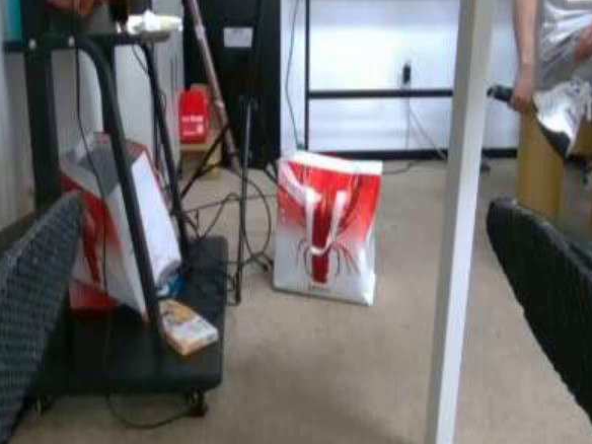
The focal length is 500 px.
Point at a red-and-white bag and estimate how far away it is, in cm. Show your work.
Position in the image: (327, 228)
Edge pixels: (275, 225), (375, 231)
Span in the image = √((375 - 275)² + (231 - 225)²) = 100 px
True span ≈ 29.1 cm
Distance from the camera = focal length · true span / span in the image = 500 · 29.1 / 100 = 145.5 cm
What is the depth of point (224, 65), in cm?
284.7
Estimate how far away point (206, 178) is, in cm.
259.5
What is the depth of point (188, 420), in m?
1.018
